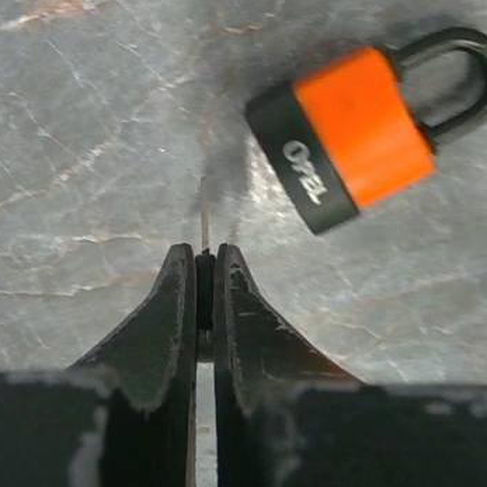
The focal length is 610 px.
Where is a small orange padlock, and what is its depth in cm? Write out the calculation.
Location: (348, 149)
Opposite edges: (354, 52), (424, 176)
Apparent span = √((424 - 354)² + (176 - 52)²) = 142 px
Real span ≈ 4.2 cm
Distance from the camera = focal length · real span / apparent span = 610 · 4.2 / 142 = 18.0 cm
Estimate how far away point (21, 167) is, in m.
0.214
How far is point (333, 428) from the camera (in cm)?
3.2
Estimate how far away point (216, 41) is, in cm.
18.7
